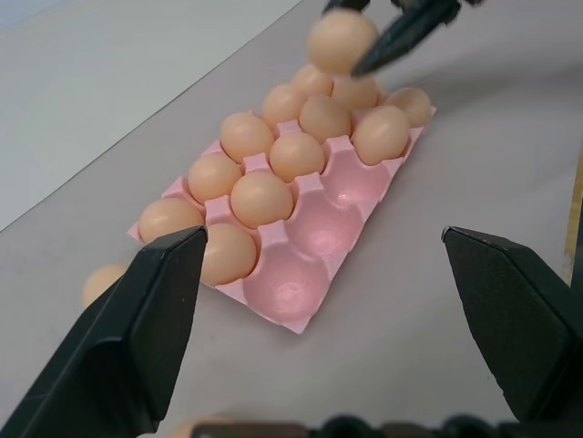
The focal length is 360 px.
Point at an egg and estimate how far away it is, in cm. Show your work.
Location: (261, 200)
Edge pixels: (232, 206), (288, 189)
Span in pixels = √((288 − 232)² + (206 − 189)²) = 59 px
Physical span ≈ 3.8 cm
Depth = focal length × physical span ÷ span in pixels = 360 × 3.8 ÷ 59 = 23.2 cm
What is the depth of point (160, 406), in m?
0.069
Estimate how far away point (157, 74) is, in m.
0.408
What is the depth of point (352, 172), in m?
0.264
